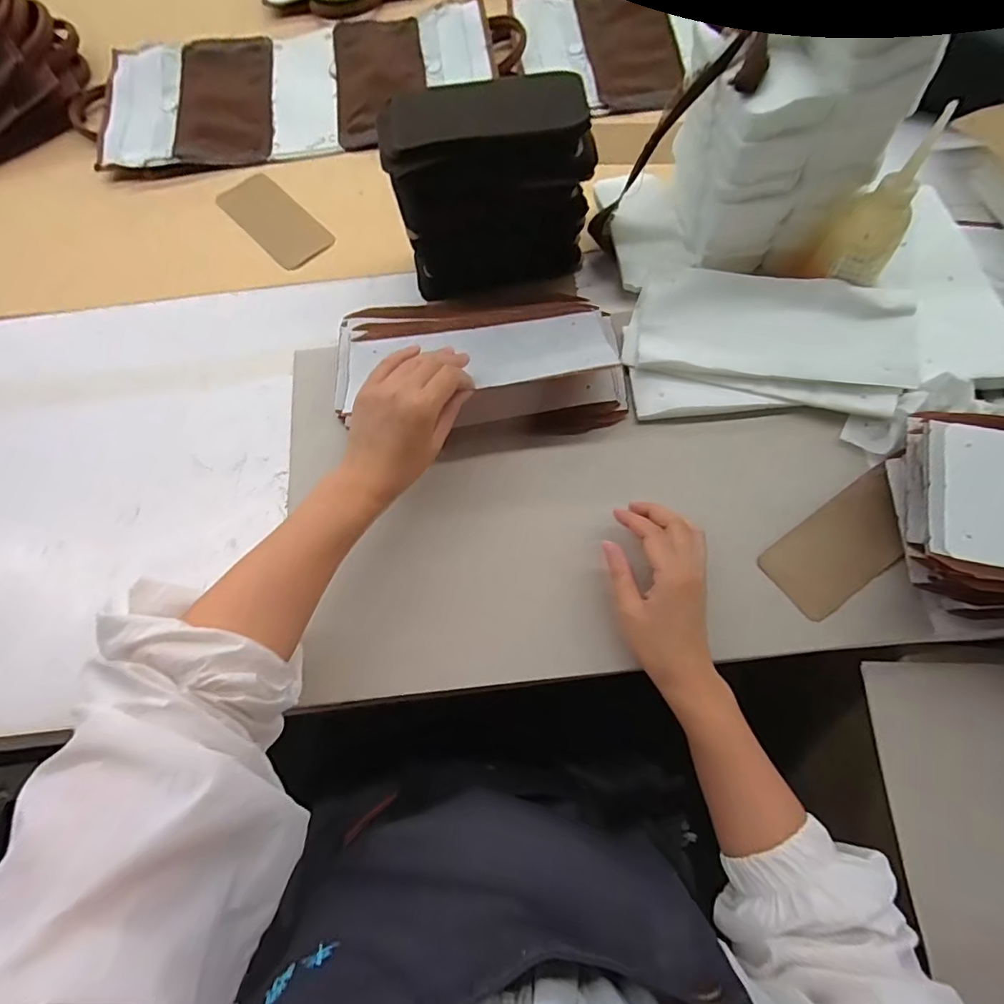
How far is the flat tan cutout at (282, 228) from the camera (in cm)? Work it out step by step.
Endpoints: (238, 183), (315, 258)
Actual span: about 13.1 cm
Span in the image = sqrt((315 - 238)^2 + (258 - 183)^2) = 107 px
Focal length: about 500 px
Distance from the camera = focal length * actual span / span in the image = 500 * 13.1 / 107 = 61.2 cm
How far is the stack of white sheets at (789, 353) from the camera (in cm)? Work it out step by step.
Endpoints: (622, 346), (918, 344)
Actual span: about 28.9 cm
Span in the image = sqrt((918 - 622)^2 + (346 - 344)^2) = 296 px
Distance from the camera = focal length * actual span / span in the image = 500 * 28.9 / 296 = 48.8 cm
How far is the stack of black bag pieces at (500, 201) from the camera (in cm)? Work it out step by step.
Endpoints: (393, 192), (597, 156)
Actual span: about 20.4 cm
Span in the image = sqrt((597 - 393)^2 + (192 - 156)^2) = 207 px
Distance from the camera = focal length * actual span / span in the image = 500 * 20.4 / 207 = 49.3 cm
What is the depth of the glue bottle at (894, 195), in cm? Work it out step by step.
Endpoints: (955, 100), (838, 280)
Actual span: about 19.1 cm
Span in the image = sqrt((955 - 838)^2 + (280 - 100)^2) = 215 px
Distance from the camera = focal length * actual span / span in the image = 500 * 19.1 / 215 = 44.4 cm
